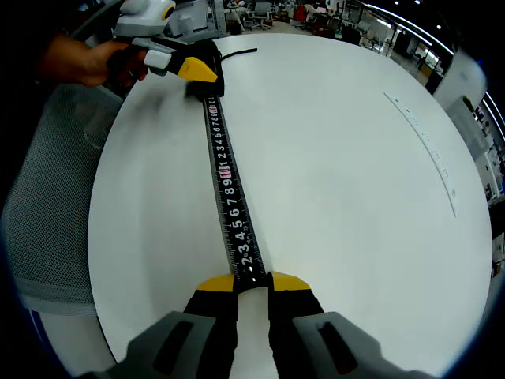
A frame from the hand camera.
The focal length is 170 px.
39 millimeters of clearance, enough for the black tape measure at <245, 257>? yep
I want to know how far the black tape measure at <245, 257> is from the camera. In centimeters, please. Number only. 11.3
